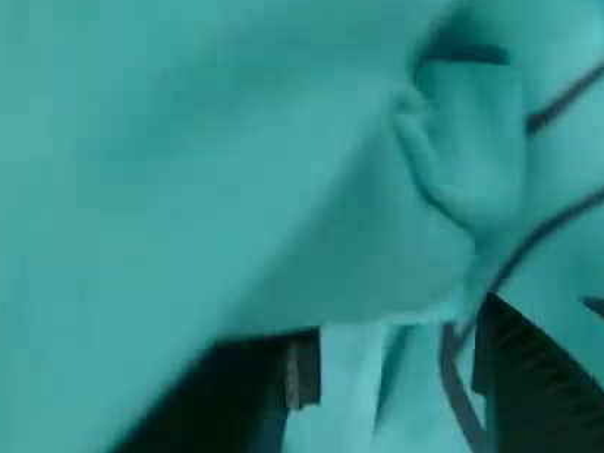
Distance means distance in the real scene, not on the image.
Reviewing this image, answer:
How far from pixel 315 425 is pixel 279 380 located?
0.090 feet

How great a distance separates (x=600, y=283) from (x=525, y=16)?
5.4 centimetres

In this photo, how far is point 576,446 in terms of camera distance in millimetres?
88

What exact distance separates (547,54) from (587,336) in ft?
0.184

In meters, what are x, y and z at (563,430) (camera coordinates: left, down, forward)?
(-0.037, 0.029, 0.091)

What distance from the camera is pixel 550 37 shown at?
0.117 metres

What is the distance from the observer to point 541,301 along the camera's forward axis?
0.129 meters

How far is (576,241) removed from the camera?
127 millimetres

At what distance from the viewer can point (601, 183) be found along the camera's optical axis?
0.123 m

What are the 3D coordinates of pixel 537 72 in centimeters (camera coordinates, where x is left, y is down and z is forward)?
(-4.3, -2.8, 11.9)

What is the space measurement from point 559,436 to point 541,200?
1.99 inches

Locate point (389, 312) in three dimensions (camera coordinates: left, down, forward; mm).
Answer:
(-16, 16, 124)

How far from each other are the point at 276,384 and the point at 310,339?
1.3 cm

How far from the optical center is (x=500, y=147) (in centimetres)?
11.9

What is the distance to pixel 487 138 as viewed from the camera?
0.387ft

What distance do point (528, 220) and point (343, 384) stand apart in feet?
0.161

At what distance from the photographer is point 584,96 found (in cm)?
11.9

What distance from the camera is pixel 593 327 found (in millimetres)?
129
